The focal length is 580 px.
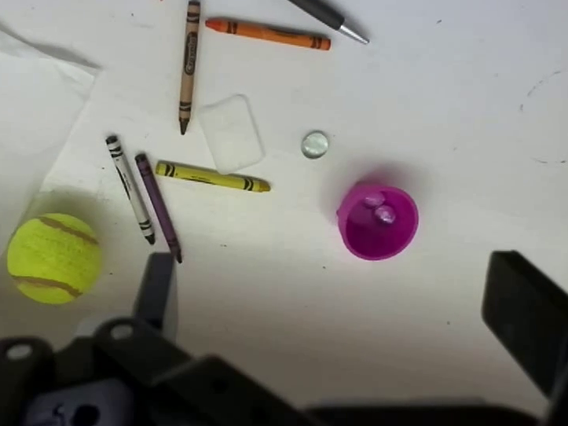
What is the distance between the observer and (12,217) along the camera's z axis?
0.407m

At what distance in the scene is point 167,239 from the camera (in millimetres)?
431

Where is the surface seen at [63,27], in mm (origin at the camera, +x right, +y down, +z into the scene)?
(-145, -123, 364)

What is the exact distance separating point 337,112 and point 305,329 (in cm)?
18.7

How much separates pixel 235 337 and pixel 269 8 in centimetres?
26.4

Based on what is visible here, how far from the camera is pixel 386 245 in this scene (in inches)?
17.26

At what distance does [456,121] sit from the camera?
0.444 meters

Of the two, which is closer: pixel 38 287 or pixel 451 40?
pixel 38 287

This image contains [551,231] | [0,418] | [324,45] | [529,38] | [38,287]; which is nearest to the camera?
[0,418]

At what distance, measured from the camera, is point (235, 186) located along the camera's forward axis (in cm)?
42.3

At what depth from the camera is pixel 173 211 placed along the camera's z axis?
430mm

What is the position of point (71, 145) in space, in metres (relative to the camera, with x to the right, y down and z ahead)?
(-0.151, -0.048, 0.395)

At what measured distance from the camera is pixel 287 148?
42.8cm

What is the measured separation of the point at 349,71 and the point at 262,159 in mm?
89

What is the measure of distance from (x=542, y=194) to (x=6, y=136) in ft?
1.349

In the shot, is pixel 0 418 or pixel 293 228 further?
pixel 293 228

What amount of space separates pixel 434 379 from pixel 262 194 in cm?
24.3

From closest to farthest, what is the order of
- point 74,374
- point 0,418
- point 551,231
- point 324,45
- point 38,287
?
1. point 0,418
2. point 74,374
3. point 38,287
4. point 324,45
5. point 551,231

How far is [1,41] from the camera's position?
35.9cm

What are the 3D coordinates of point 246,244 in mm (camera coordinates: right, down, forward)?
(-30, 25, 452)

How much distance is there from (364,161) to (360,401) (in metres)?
0.227

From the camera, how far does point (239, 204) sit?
17.23 inches

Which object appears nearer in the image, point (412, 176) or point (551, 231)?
point (412, 176)
